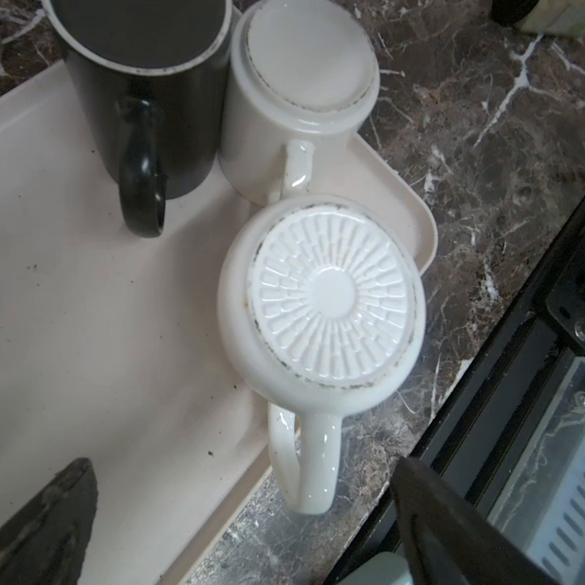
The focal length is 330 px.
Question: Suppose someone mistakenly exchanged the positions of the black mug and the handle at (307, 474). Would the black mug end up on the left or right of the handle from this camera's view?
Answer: right

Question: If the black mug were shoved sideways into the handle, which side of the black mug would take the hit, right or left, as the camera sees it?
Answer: right

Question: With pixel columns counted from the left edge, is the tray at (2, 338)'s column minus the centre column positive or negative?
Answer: negative

